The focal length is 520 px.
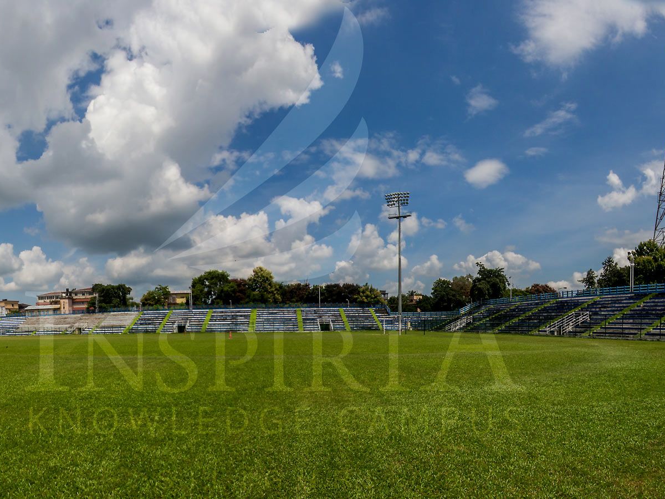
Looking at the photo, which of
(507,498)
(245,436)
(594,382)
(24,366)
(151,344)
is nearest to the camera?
(507,498)

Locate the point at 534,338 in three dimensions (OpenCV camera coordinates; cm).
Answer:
(1347, 605, 3726)

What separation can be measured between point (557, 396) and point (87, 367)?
46.7 ft

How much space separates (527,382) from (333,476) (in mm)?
8669

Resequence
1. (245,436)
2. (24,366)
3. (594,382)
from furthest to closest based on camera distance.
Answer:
(24,366), (594,382), (245,436)

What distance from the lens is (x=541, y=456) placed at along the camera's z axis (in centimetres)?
676

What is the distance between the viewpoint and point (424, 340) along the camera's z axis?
35.6 m

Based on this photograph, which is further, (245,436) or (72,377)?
(72,377)

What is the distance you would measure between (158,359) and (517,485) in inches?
671

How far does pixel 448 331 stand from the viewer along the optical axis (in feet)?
180

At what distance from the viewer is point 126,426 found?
815cm

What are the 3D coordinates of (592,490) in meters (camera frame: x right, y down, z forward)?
(2.63, 2.49, 5.72)

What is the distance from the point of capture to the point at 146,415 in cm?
898

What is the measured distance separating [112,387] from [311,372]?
5499 millimetres

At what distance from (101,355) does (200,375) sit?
1024 cm

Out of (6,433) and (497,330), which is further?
(497,330)

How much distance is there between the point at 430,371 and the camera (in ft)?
51.1

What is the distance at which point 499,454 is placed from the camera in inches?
268

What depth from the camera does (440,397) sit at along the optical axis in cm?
1086

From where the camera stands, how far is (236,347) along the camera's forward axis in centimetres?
2755

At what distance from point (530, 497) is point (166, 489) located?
3734mm

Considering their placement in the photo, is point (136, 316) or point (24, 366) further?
point (136, 316)

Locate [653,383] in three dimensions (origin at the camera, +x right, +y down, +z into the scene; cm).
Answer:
(731, 311, 1300)
